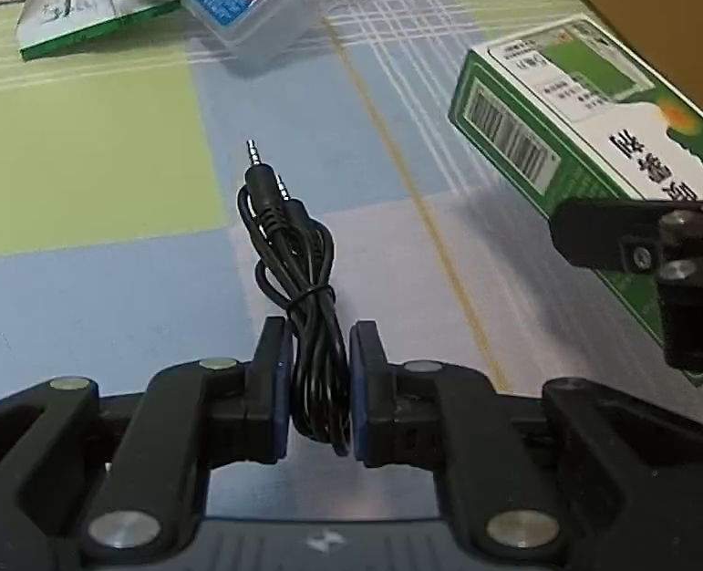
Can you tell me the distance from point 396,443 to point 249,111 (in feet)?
0.659

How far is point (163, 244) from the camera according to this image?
22.8 cm

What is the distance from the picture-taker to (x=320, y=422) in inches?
5.72

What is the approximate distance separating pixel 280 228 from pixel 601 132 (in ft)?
0.304

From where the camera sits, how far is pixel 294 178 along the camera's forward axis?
0.251 metres

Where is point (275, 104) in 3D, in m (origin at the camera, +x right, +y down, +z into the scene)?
(-0.031, -0.075, 0.274)

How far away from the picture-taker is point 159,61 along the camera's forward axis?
0.284 metres

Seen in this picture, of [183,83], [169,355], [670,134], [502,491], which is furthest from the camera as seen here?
[183,83]

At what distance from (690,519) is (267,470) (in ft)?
0.464

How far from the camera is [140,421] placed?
0.283 feet

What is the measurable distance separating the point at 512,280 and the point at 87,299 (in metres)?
0.144

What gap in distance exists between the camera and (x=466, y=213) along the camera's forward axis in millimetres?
249

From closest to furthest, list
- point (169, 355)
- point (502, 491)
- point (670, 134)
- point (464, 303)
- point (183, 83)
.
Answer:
point (502, 491)
point (670, 134)
point (169, 355)
point (464, 303)
point (183, 83)

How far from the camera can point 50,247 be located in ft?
0.728

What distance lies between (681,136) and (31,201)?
0.223m

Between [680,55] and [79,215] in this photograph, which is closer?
[79,215]

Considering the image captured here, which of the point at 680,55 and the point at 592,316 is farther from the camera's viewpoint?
the point at 680,55

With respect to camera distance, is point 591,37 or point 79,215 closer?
point 591,37

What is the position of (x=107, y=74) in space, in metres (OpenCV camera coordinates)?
(-0.108, -0.090, 0.275)

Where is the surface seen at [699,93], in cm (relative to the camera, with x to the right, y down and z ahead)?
(16.6, -8.4, 28.2)

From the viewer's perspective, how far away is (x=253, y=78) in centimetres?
28.3

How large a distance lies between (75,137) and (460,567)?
9.55 inches

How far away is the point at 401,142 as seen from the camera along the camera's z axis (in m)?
0.268
